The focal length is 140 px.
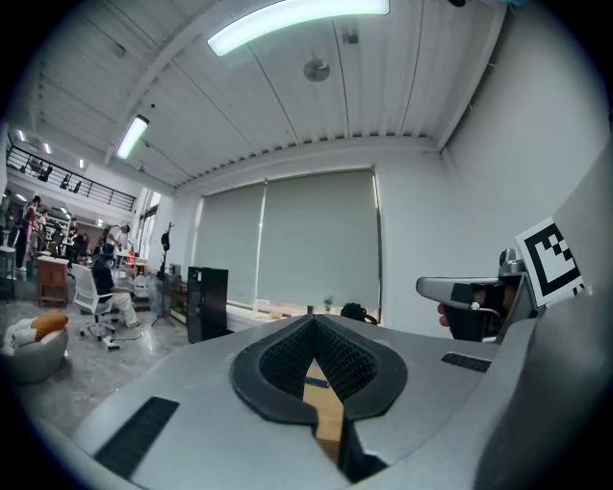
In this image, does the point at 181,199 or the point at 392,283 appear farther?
the point at 181,199

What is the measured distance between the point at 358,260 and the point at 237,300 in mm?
1966

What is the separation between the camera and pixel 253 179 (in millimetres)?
2296

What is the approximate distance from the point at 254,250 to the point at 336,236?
1.263 m

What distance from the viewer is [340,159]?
1855mm

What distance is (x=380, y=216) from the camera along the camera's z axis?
1.703 meters

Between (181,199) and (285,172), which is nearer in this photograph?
(285,172)

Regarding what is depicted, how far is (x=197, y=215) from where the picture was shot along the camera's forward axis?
2.765 metres

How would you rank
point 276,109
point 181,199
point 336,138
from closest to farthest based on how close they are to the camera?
point 276,109
point 336,138
point 181,199

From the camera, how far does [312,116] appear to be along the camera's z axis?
1440 mm

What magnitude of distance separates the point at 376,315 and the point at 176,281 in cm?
342.7

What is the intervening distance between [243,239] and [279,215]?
0.732m

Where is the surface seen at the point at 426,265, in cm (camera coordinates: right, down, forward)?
(132.7, 22.8, 132.5)

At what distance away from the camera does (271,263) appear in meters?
2.085

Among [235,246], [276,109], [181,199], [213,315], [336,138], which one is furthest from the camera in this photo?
[181,199]

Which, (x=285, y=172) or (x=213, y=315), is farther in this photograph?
(x=285, y=172)

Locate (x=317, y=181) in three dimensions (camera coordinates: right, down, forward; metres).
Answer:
(0.156, -0.957, 2.081)

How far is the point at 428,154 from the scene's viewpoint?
1448mm

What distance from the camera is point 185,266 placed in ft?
8.086

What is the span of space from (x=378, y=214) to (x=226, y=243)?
97.64 inches

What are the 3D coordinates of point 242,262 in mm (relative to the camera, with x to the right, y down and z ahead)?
(-1044, 282, 2252)

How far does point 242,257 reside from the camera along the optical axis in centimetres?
226.7

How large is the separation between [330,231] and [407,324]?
1461mm
